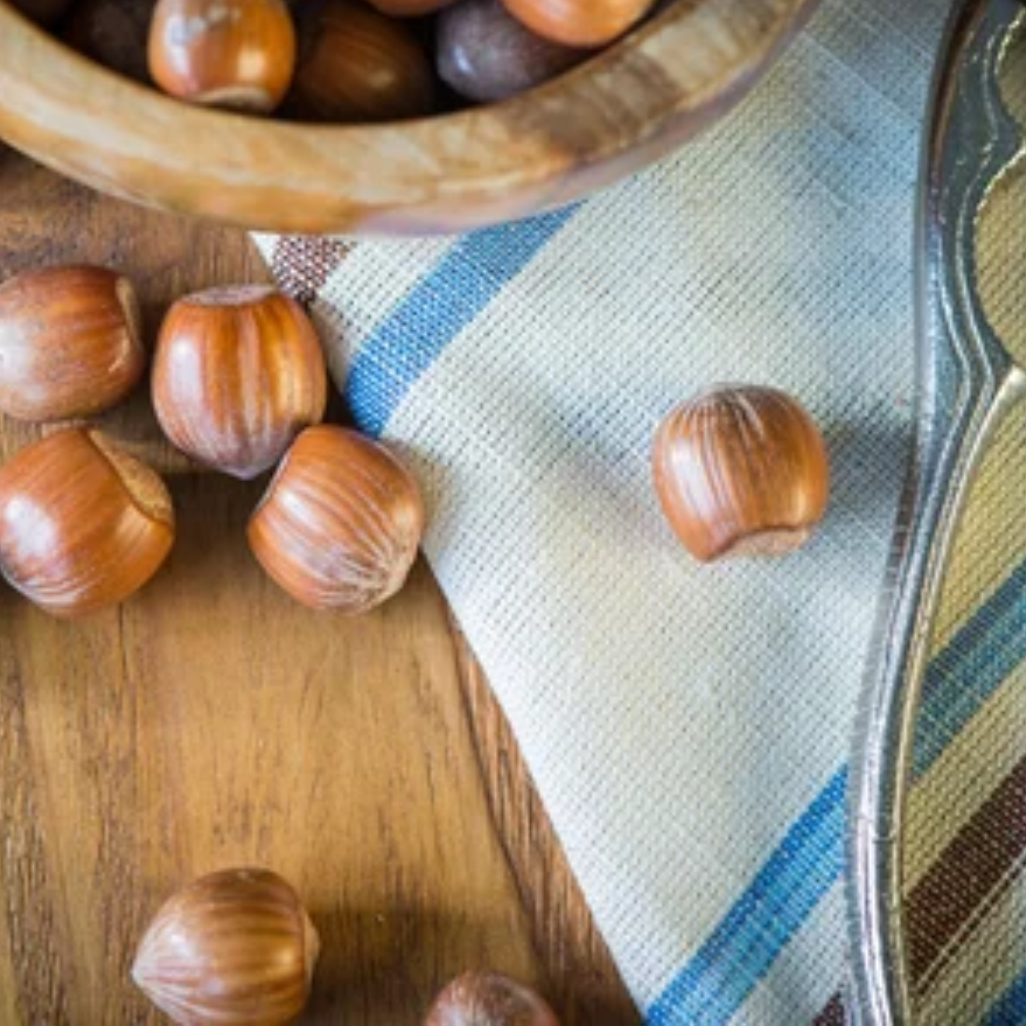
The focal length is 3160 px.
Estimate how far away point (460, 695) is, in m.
0.350
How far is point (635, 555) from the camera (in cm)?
34.9
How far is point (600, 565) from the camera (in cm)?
34.9
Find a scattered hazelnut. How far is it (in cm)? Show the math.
Location: (236, 376)
Edges: (232, 474), (243, 288)
Apparent span = √((243 − 232)² + (474 − 288)²) = 186 px
Real span ≈ 2.0 cm
Distance from the camera = focal length × real span / apparent span = 3160 × 2.0 / 186 = 34.0 cm
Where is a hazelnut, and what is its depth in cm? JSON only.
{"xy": [78, 523], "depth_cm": 33.6}
